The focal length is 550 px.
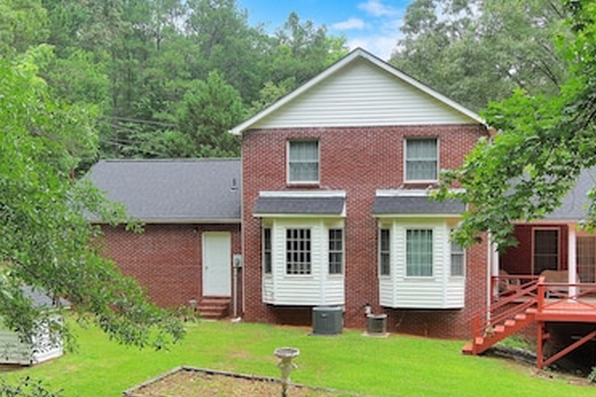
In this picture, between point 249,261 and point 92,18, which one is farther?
point 92,18

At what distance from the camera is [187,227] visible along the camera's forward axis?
1847 centimetres

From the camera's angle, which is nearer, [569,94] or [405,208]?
[569,94]

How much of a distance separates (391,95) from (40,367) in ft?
35.7

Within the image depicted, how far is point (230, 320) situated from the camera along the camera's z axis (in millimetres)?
17522

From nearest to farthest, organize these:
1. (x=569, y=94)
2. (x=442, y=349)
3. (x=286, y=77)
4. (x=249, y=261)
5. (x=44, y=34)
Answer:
(x=569, y=94) < (x=442, y=349) < (x=249, y=261) < (x=44, y=34) < (x=286, y=77)

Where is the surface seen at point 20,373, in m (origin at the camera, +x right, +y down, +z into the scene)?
(-5.38, 3.46, 11.61)

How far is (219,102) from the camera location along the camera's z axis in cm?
3100

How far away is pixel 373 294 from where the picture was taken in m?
16.0

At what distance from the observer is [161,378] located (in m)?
11.1

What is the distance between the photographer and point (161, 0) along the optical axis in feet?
166

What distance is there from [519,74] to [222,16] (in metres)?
29.4

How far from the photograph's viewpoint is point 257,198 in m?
16.9

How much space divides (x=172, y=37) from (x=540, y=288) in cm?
3943

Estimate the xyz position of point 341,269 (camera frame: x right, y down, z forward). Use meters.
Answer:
(1.31, 2.10, 16.26)

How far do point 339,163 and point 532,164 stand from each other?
39.0ft

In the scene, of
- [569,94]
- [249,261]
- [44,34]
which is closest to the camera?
[569,94]

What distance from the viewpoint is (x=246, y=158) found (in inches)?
673

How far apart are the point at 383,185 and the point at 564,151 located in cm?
1141

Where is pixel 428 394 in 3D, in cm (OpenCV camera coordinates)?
(244, 368, 1003)

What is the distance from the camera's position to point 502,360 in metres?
13.1

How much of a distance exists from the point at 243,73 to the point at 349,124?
29403 mm

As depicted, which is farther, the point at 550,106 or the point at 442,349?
the point at 442,349
